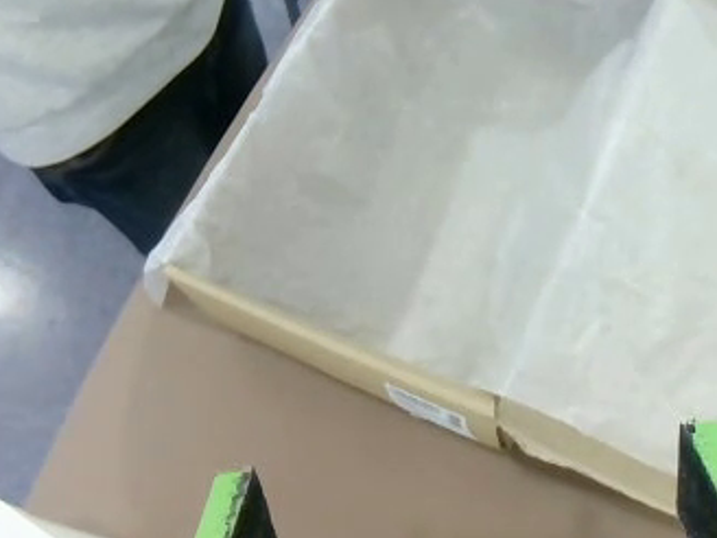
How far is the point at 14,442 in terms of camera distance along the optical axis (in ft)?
5.175

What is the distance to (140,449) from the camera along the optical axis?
54.8cm

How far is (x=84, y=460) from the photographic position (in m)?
0.555

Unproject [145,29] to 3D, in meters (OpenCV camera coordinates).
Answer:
(-0.180, -0.193, 0.617)

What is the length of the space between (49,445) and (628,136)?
4.821 feet

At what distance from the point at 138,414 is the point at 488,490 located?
0.839 feet

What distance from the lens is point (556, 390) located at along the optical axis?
0.382 metres

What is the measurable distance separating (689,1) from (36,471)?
154.2 cm

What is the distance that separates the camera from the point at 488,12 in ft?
1.833

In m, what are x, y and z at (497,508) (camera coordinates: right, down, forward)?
(0.084, 0.152, 0.478)

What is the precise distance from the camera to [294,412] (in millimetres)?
532

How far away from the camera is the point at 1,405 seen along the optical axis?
63.57 inches

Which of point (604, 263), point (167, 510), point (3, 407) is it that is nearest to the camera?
point (604, 263)

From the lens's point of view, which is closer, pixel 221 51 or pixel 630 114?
pixel 630 114

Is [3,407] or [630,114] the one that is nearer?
[630,114]

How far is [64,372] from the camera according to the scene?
1.606 m

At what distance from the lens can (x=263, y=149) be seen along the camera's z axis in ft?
1.588

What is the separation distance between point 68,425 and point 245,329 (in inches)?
7.15

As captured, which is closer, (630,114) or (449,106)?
(630,114)

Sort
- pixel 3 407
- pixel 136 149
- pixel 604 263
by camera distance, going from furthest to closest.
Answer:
1. pixel 3 407
2. pixel 136 149
3. pixel 604 263

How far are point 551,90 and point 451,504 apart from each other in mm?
288

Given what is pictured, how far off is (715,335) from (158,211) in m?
0.574

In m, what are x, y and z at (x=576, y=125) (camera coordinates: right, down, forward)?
(0.143, -0.095, 0.504)
